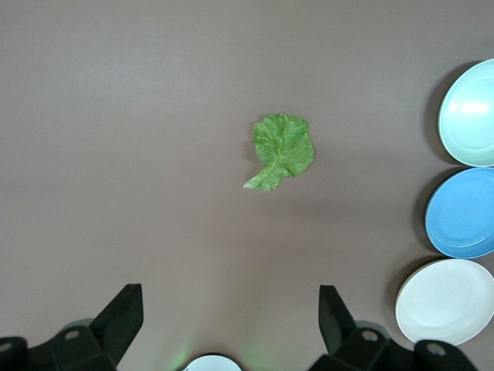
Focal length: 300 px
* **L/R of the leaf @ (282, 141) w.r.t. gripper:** right
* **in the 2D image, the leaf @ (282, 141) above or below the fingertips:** above
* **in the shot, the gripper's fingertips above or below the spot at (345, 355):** above
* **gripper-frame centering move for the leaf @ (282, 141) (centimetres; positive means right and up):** (7.2, 11.7)
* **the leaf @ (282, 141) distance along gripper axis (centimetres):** 42.1
